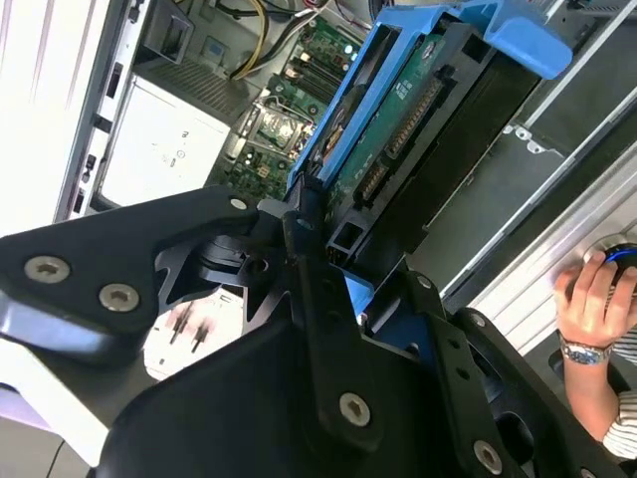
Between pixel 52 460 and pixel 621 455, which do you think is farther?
pixel 52 460

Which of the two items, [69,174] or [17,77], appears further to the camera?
[17,77]

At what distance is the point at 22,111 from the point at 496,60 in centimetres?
54.8

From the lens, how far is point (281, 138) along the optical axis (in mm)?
450

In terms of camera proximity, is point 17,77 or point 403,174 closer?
point 403,174

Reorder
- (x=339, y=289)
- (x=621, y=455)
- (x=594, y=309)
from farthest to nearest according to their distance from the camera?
(x=621, y=455) → (x=594, y=309) → (x=339, y=289)

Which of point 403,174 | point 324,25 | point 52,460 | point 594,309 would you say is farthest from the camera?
point 52,460

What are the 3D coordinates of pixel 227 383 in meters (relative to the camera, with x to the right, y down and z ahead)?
(-0.016, 0.026, 0.069)

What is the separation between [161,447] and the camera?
5.5cm

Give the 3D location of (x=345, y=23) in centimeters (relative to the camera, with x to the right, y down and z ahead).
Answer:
(2.9, -21.4, 39.4)

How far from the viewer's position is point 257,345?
79 mm

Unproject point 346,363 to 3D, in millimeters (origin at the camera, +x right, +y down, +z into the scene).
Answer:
(6, 25, 75)

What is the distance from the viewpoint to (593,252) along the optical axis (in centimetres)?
51.7

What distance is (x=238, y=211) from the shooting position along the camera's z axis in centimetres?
11.1

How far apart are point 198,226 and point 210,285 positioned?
2.0 centimetres

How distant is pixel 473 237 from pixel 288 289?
1.046 ft

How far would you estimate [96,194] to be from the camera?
1.104 feet

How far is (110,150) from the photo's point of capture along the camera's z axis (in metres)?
0.317

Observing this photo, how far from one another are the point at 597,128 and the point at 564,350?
0.436 m

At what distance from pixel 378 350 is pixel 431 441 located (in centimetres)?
2.3

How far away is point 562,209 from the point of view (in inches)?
12.17

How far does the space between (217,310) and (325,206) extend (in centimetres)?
49.9

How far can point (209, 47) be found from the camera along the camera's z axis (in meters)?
0.414
